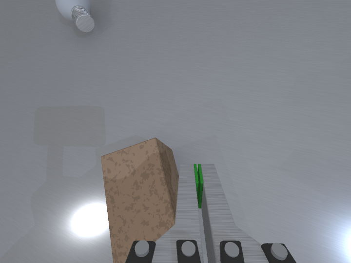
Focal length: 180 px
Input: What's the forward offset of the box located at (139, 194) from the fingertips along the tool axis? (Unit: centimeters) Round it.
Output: 2 centimeters in the pointing direction.
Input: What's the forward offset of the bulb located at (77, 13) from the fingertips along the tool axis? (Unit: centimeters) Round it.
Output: 22 centimeters in the pointing direction.
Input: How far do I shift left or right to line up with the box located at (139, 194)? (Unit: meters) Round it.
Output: Something like 0.04 meters to the left.
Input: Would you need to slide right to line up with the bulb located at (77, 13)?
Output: no
